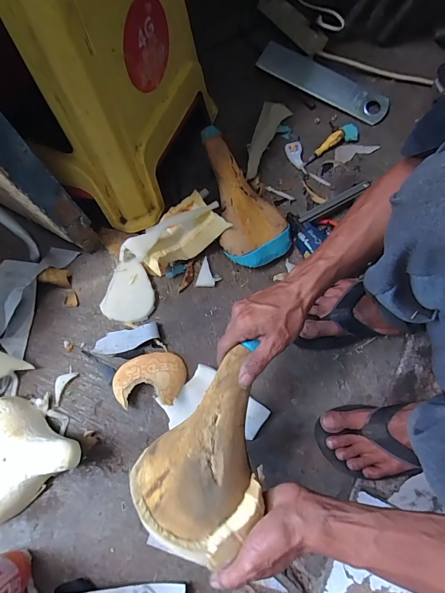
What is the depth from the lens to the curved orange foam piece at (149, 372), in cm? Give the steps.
Edge pixels: (112, 379), (187, 379)
Actual span across the view ≈ 12.7 cm
Span in the image = 187 - 112 = 75 px
Focal length ≈ 350 px
Depth = focal length × actual span / span in the image = 350 × 12.7 / 75 = 59.3 cm
